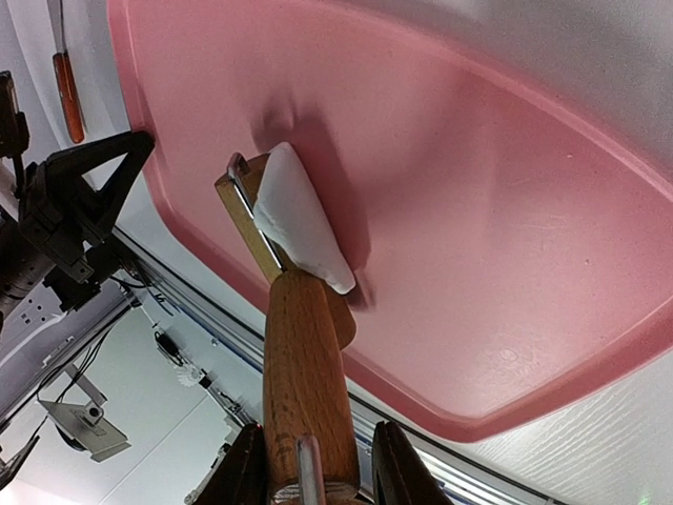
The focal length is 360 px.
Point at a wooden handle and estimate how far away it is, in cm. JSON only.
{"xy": [305, 383], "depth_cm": 9.5}
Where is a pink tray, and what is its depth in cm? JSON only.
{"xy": [506, 231], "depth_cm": 11.3}
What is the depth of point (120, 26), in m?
0.166
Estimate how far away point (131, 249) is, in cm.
50.7
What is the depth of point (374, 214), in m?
0.148
